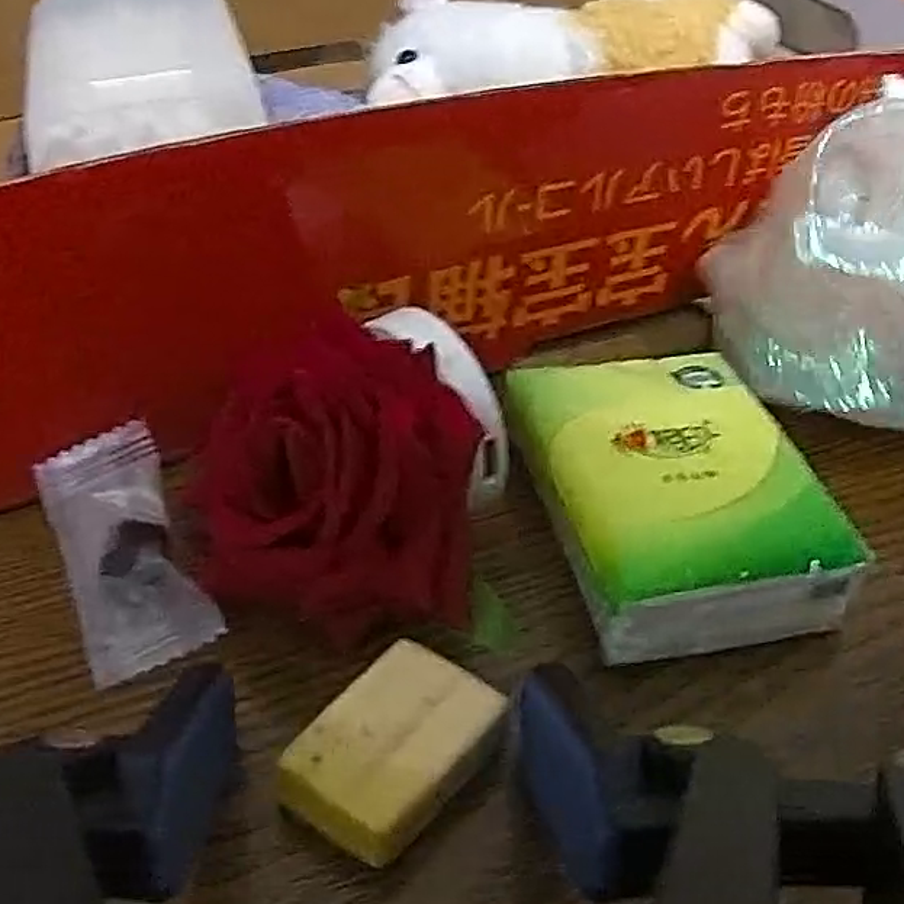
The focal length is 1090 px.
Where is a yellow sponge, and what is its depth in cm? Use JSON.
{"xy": [399, 742], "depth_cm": 15.5}
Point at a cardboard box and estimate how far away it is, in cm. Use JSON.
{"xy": [68, 303], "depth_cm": 18.7}
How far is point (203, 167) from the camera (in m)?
0.18
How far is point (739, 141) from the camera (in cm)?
23.3
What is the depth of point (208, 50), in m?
0.29
